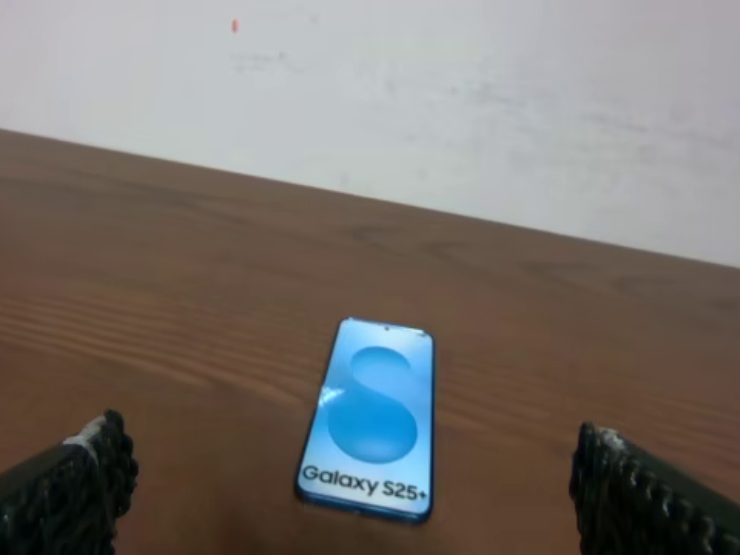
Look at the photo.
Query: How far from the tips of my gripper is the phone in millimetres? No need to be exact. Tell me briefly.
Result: It's 222 millimetres.
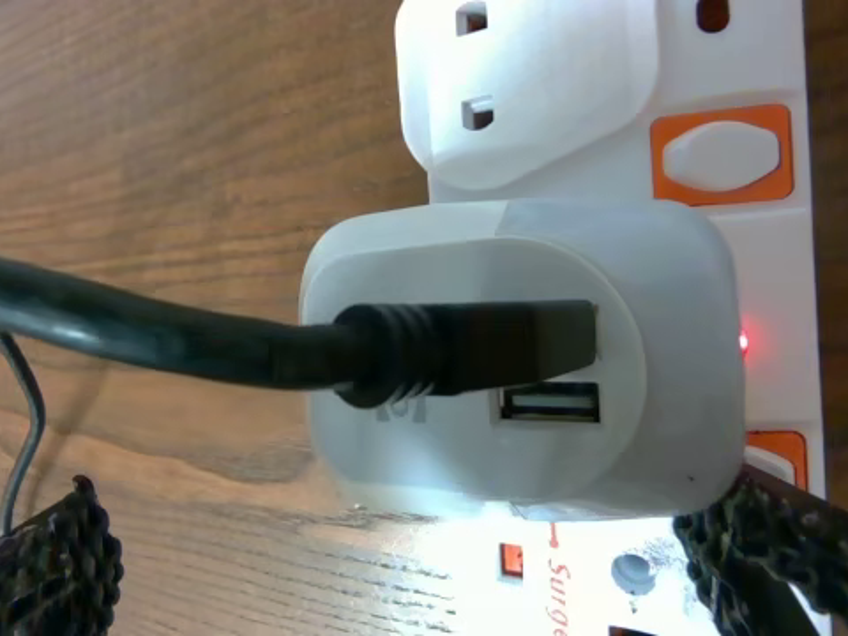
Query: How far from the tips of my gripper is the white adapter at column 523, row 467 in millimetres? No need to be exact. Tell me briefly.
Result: It's 30 millimetres.
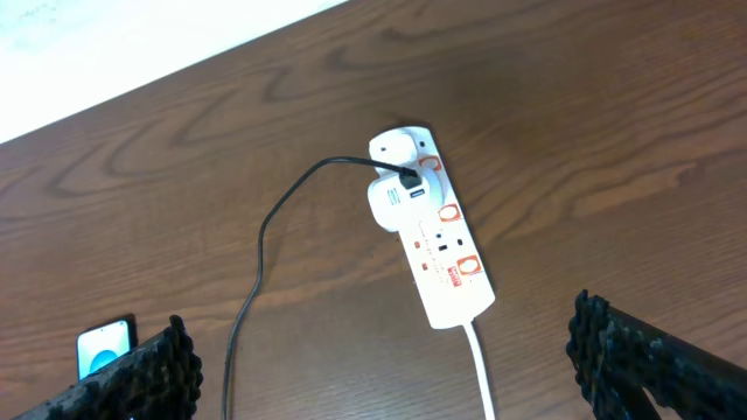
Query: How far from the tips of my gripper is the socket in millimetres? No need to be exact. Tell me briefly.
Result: It's 277 millimetres.
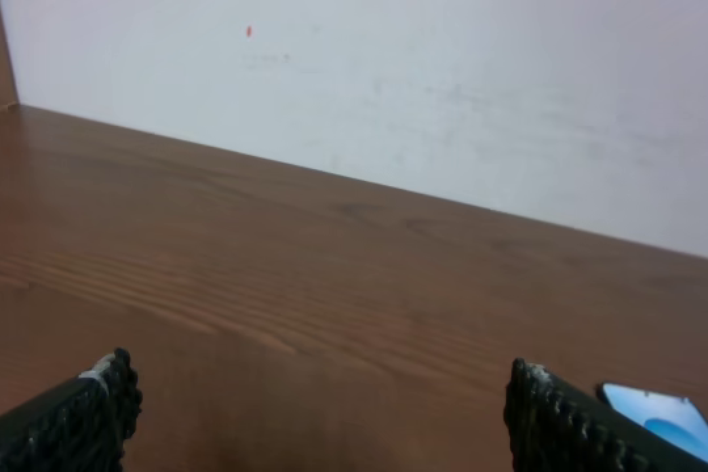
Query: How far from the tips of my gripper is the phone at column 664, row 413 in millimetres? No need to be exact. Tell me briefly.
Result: It's 357 millimetres.
